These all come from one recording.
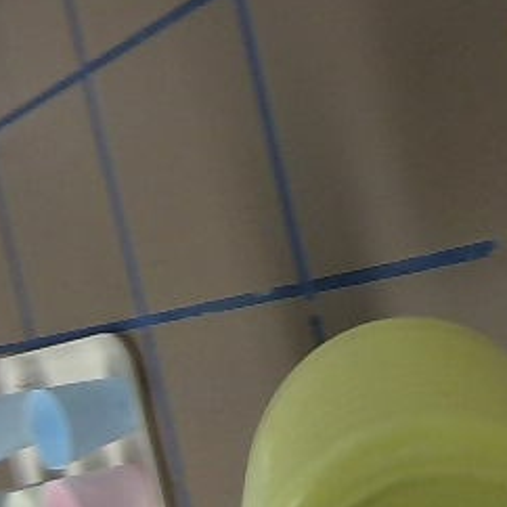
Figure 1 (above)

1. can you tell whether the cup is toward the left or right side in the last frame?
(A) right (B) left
(B) left
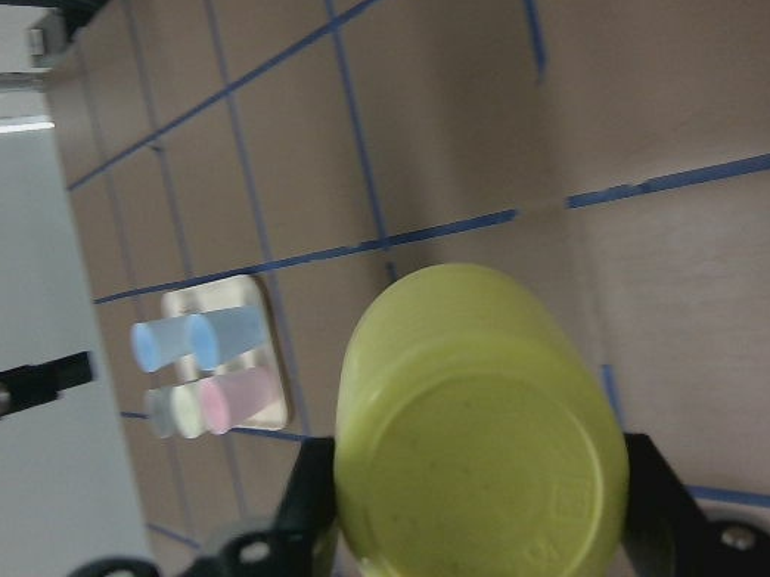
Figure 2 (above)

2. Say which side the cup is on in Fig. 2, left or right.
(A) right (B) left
(B) left
